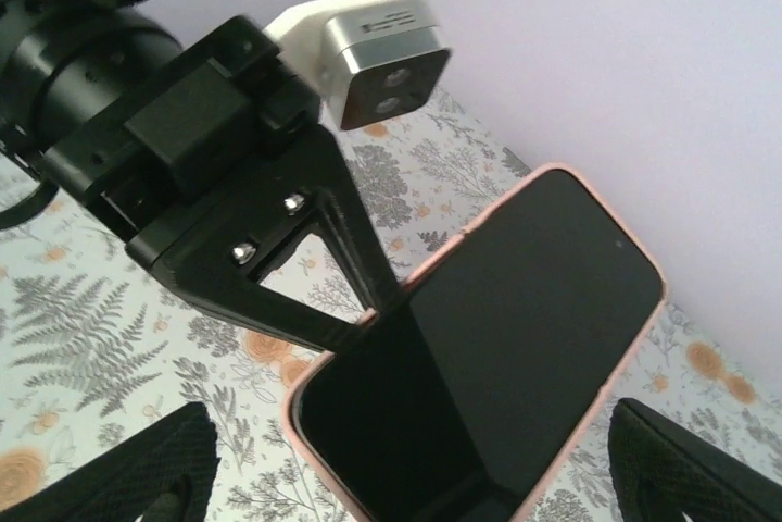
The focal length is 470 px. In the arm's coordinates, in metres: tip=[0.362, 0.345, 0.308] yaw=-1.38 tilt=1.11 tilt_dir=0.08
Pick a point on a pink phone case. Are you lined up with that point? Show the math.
Pink phone case: pixel (298, 440)
Where the gripper would land if lowered vertically: (386, 480)
Gap right in the image ≈ -0.025 m
Gap up in the image ≈ 0.008 m
Image right, in the arm's axes = (cos(yaw), sin(yaw)) = (cos(-1.38), sin(-1.38)) = (0.190, -0.982)
Image up, in the arm's axes = (-sin(yaw), cos(yaw)) = (0.982, 0.190)
Move = gap right × image right + gap up × image up = -0.025 × (0.190, -0.982) + 0.008 × (0.982, 0.190) = (0.003, 0.026) m
New position = tip + move = (0.362, 0.345) + (0.003, 0.026) = (0.365, 0.371) m
Length of the move = √(0.003² + 0.026²) = 0.026 m
Lined up (within 0.02 m)? 0.026 ≥ 0.02, so no
